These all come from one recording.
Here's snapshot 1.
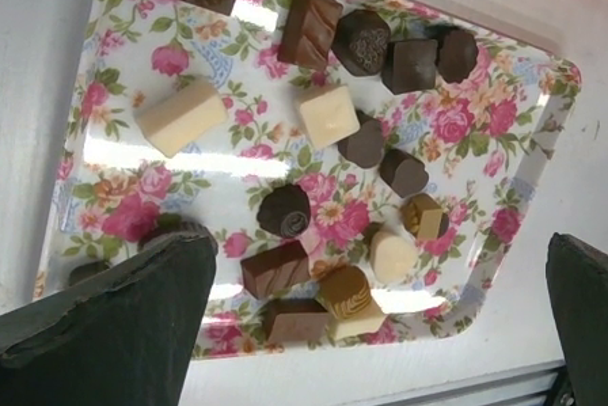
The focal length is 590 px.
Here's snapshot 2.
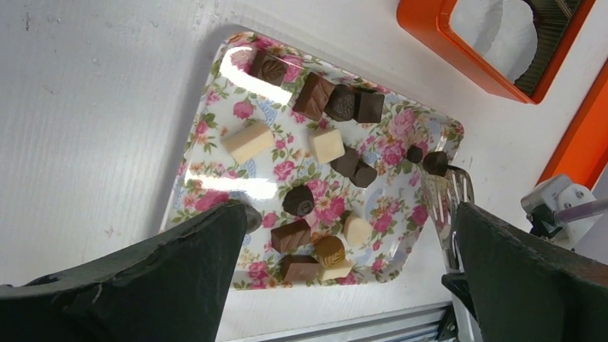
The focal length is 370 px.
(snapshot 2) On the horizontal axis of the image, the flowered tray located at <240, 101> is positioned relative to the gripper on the left.
